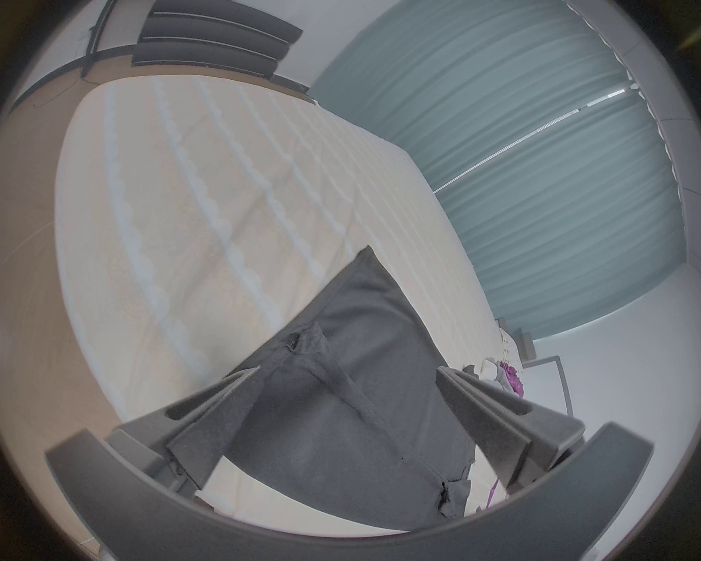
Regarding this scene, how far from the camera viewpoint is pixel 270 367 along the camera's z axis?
0.470ft

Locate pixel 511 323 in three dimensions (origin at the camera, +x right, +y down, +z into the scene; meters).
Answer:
(1.601, 0.434, 1.498)

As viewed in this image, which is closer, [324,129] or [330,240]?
[330,240]

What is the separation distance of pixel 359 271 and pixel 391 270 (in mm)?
101

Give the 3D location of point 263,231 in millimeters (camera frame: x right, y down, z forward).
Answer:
(-92, -53, 191)

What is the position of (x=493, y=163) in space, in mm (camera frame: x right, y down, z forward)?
(1068, -864, 1061)

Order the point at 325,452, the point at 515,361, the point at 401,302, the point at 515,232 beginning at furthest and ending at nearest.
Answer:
the point at 515,232 > the point at 515,361 > the point at 401,302 > the point at 325,452

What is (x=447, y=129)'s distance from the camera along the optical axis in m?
1.12

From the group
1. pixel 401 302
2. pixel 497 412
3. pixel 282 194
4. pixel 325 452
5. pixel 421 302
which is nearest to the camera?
pixel 497 412

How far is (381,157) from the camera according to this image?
2.074ft

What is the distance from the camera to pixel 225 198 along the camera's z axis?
0.553 feet

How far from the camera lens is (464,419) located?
0.205ft

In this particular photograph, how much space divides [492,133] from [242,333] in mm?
1800

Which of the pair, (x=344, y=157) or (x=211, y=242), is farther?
(x=344, y=157)

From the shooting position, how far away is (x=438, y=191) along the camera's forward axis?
1.37 m

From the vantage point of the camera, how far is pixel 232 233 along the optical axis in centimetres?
16.4

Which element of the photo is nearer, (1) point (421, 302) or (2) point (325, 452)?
(2) point (325, 452)

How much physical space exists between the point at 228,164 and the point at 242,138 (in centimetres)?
6.8

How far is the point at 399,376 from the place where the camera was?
250 millimetres

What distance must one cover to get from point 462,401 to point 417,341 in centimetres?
26.5

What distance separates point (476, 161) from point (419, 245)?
1.26 meters

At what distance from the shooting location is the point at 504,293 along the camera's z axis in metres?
1.41

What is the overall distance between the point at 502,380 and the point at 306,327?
0.79 meters
